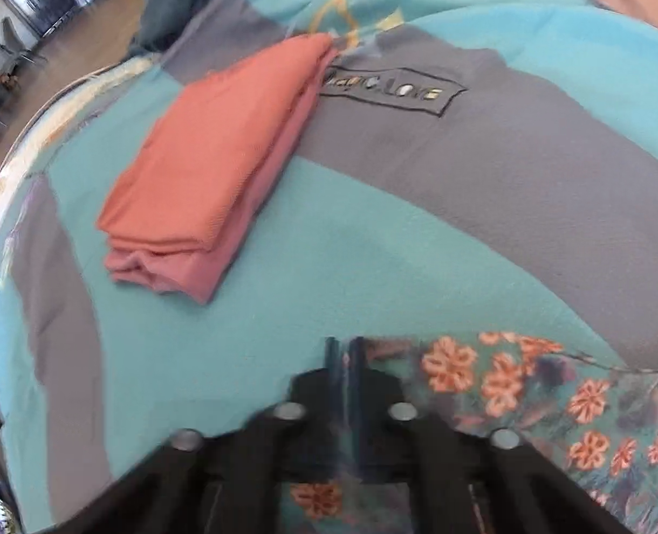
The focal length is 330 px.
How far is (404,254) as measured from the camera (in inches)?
6.18

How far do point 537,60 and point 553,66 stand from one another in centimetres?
1.4

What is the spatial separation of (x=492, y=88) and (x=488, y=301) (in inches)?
5.75

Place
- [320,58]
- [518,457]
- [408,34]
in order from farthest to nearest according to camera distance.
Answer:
1. [320,58]
2. [408,34]
3. [518,457]

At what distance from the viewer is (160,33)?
1.289 feet

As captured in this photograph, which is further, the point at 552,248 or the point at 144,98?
the point at 144,98

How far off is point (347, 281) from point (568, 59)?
0.878 feet

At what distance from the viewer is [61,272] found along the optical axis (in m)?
0.317

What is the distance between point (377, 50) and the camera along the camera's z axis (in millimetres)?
249

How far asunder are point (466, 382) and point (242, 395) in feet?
0.361

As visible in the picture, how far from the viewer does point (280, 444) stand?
2.80 inches

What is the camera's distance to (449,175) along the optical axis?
165 mm

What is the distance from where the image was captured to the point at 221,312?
201 millimetres

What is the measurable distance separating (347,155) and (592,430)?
0.687 ft

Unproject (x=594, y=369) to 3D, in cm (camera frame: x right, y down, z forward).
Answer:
(11.0, 4.4, 10.1)

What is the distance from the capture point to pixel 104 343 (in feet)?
0.828

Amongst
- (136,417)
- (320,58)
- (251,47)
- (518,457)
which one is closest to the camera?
(518,457)

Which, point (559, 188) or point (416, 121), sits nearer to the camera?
point (559, 188)

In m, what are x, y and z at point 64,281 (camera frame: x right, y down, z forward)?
(-0.323, 0.019, 0.311)

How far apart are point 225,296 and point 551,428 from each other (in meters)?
0.194

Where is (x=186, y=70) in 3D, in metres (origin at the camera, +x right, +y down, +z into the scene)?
(-0.216, -0.290, 0.399)

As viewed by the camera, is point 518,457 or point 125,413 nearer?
point 518,457

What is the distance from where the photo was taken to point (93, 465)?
0.565 feet
